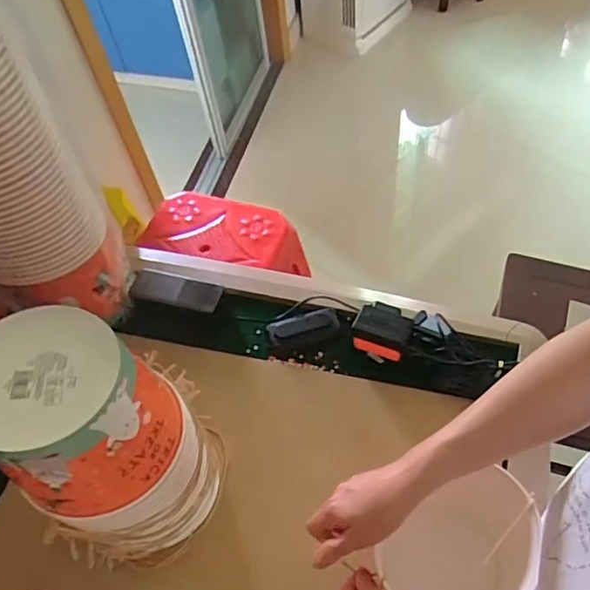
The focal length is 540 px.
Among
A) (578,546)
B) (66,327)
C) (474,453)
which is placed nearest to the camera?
(578,546)

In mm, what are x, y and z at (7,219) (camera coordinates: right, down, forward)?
(-316, -77, 666)

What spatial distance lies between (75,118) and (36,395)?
42.72 inches

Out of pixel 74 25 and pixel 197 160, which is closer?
pixel 74 25

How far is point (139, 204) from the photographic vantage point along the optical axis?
152.6cm

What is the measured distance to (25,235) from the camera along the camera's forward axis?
0.685 metres

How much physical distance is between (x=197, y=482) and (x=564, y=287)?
99.4 cm

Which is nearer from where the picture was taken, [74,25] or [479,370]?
[479,370]

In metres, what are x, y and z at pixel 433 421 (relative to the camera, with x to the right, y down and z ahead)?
(0.188, 0.172, 0.694)

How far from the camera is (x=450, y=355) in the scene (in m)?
0.702

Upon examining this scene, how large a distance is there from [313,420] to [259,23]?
2.181 meters

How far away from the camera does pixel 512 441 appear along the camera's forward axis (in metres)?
0.432

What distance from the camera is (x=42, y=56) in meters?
1.297

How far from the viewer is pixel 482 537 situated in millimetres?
572

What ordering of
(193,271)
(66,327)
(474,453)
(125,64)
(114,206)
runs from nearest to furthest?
(474,453) → (66,327) → (193,271) → (114,206) → (125,64)

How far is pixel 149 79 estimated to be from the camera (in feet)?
8.274

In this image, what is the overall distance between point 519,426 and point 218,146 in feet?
7.000

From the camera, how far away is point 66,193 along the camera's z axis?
687 mm

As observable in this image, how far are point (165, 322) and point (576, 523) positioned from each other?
0.613 m

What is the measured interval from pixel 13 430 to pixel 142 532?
20.8cm

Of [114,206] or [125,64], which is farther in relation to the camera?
[125,64]

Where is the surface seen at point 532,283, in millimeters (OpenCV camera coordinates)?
(571, -25, 1244)

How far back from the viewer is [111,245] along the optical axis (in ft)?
2.543
